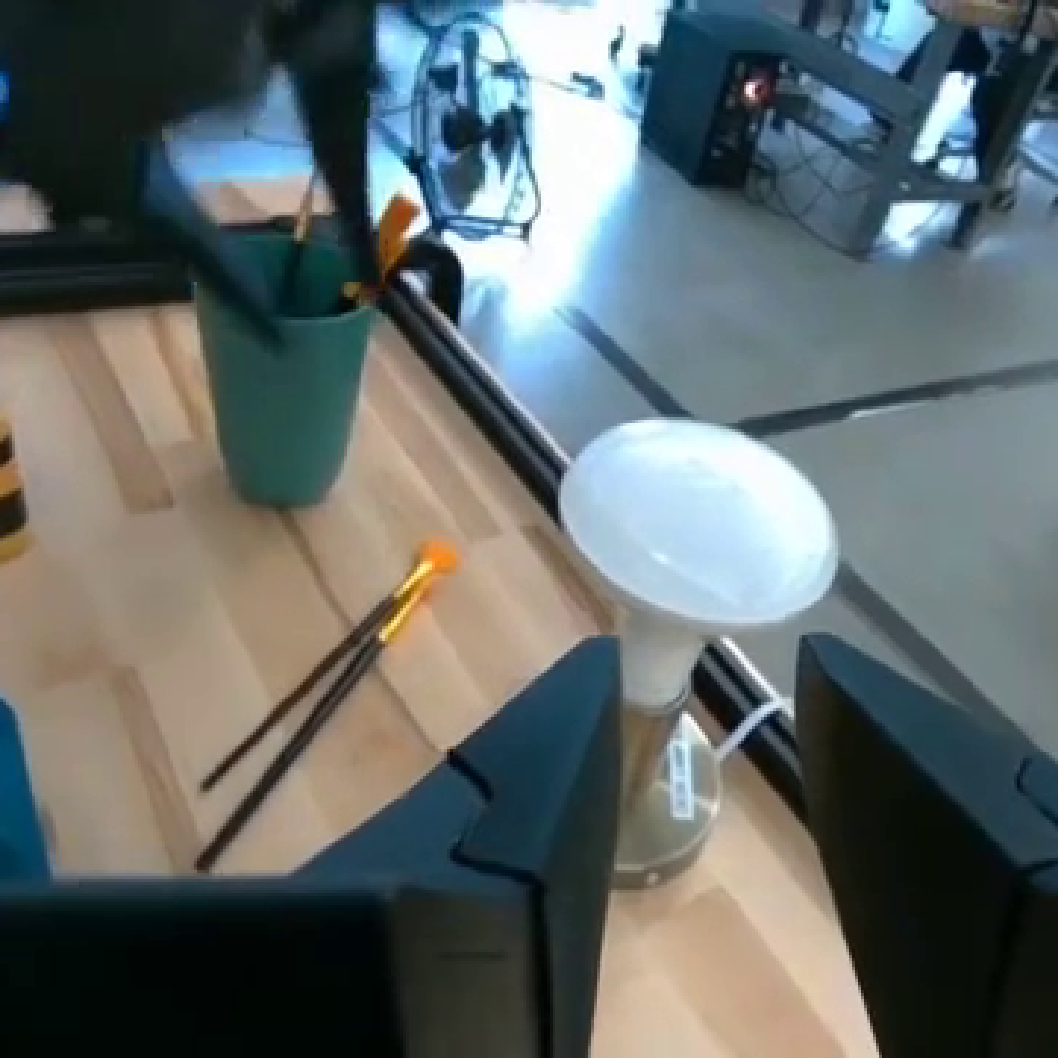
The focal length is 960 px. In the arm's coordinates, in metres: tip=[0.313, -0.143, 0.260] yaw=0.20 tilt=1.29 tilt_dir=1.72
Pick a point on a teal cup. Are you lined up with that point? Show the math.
Teal cup: at (280, 374)
Going straight down, the gripper lands: below the image
Offset right in the image ≈ -0.151 m
Offset up in the image ≈ 0.326 m
Image right, in the arm's axes = (cos(yaw), sin(yaw)) = (cos(0.20), sin(0.20)) = (0.980, 0.199)
Image up, in the arm's axes = (-sin(yaw), cos(yaw)) = (-0.199, 0.980)
Move = offset right · image right + offset up · image up = -0.151 · (0.980, 0.199) + 0.326 · (-0.199, 0.980) = (-0.213, 0.289) m
Goal = tip + move = (0.313, -0.143) + (-0.213, 0.289) = (0.100, 0.146) m
Distance to move = √((-0.213)² + 0.289²) = 0.359 m
Lined up (within 0.02 m)? 0.359 ≥ 0.02, so no
